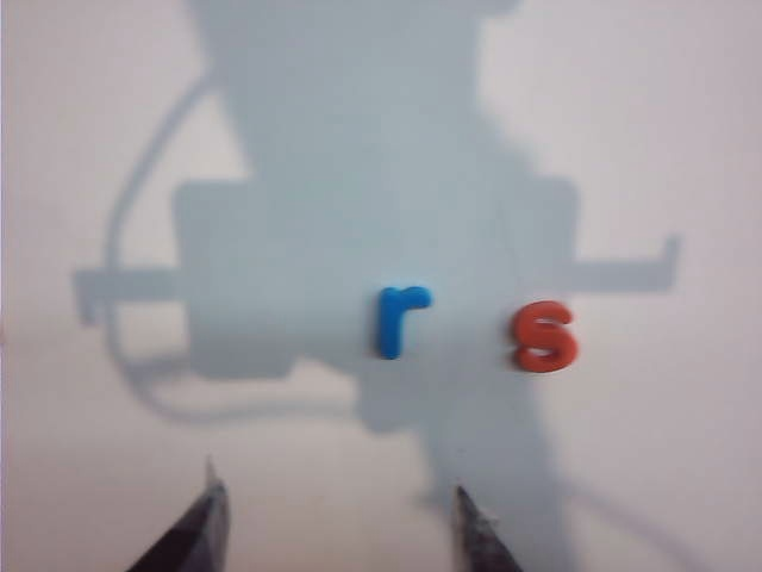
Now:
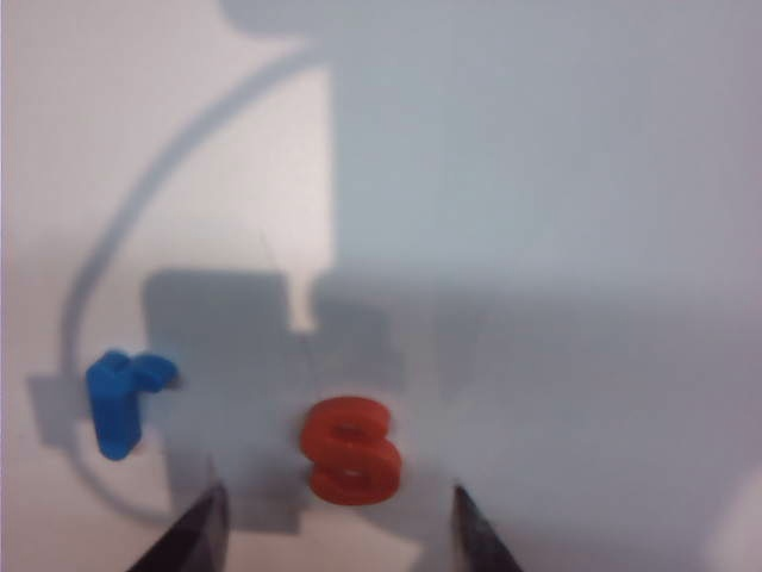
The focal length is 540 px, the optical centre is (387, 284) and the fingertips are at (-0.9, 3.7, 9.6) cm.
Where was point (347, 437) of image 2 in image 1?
[544, 326]
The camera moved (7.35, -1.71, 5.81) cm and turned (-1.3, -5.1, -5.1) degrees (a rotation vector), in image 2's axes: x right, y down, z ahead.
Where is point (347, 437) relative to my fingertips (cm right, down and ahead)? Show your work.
Match in image 1: (544, 326)
Lens distortion: small
Without the rotation = (544, 326) rotated by (1.3, 5.1, 5.1) degrees = (593, 331)
Disparity in x = 593 - 347 = 246 px
Pixels from centre = 593 - 387 = 206 px
Depth = (focal length * move right - pixels from centre * move ahead) / disparity = (540 * 7.35 - 206 * 5.81) / 246 = (3969 - 1196.86) / 246 = 2772.14 / 246 = 11.3 cm
Right of the camera = (x - centre x) * depth / focal length = (347 - 387) * 11.3 / 540 = -0.8 cm
Down from the camera = (y - centre y) * depth / focal length = (437 - 284) * 11.3 / 540 = 3.2 cm
From the fingertips = (right, down, depth) - fingertips = (-0.8, 3.2, 11.3) - (-0.9, 3.7, 9.6) = (0.1, -0.5, 1.7) cm
Between the fingers? no
